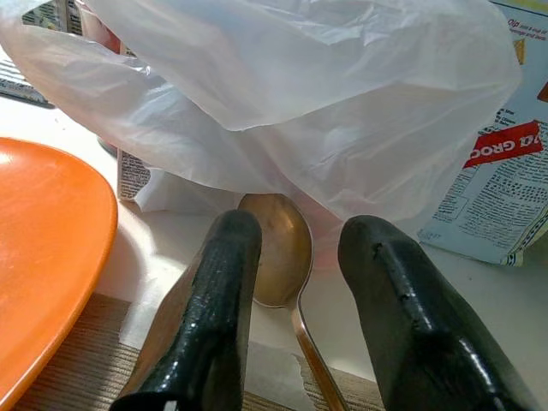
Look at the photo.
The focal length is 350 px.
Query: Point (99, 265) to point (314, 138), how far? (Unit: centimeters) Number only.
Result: 8.7
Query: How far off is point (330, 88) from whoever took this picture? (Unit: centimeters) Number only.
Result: 10.1
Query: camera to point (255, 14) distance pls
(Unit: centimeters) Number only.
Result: 9.2
